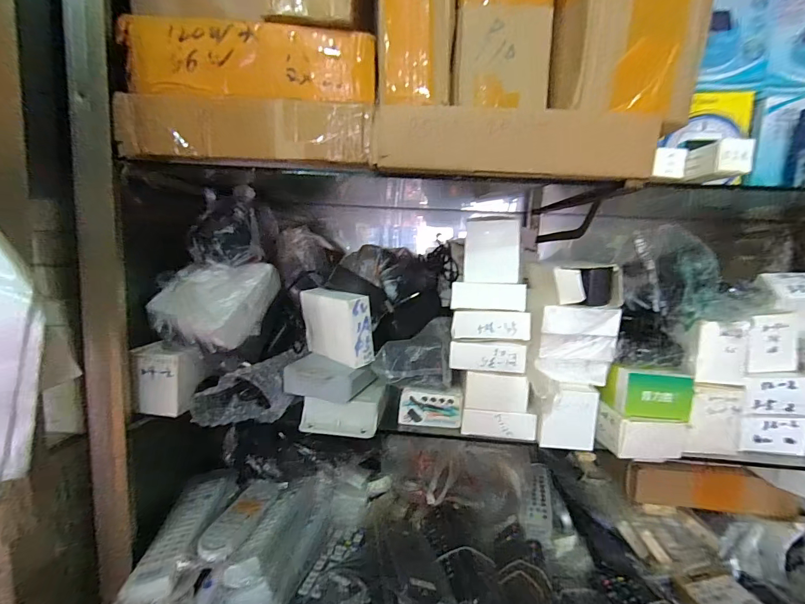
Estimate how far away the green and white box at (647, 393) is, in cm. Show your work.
Edges: (601, 390), (692, 400)
Physical span parallel to the image plane ≈ 9.6 cm
Span in pixels = sqrt((692 - 601)^2 + (400 - 390)^2) = 92 px
Focal length ≈ 390 px
Distance from the camera = focal length * physical span / span in pixels = 390 * 9.6 / 92 = 40.7 cm
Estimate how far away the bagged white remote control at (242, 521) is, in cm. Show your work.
Edges: (276, 482), (201, 560)
Physical span parallel to the image plane ≈ 13.6 cm
Span in pixels = sqrt((276 - 201)^2 + (560 - 482)^2) = 108 px
Distance from the camera = focal length * physical span / span in pixels = 390 * 13.6 / 108 = 49.1 cm
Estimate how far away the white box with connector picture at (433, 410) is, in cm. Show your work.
Edges: (398, 405), (462, 408)
Physical span parallel to the image plane ≈ 7.2 cm
Span in pixels = sqrt((462 - 398)^2 + (408 - 405)^2) = 64 px
Distance from the camera = focal length * physical span / span in pixels = 390 * 7.2 / 64 = 43.9 cm
